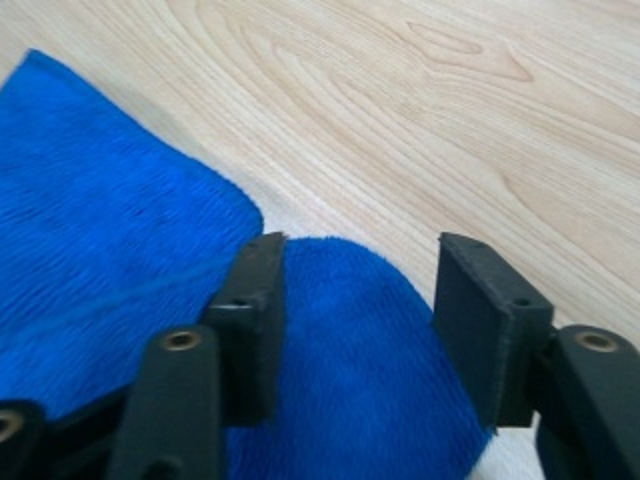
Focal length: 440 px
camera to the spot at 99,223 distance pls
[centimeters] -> 14.5 centimetres
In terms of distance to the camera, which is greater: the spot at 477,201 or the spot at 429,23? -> the spot at 429,23
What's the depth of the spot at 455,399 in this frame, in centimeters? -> 9.8 centimetres
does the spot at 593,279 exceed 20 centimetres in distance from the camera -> no
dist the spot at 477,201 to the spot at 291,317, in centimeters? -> 8.1 centimetres
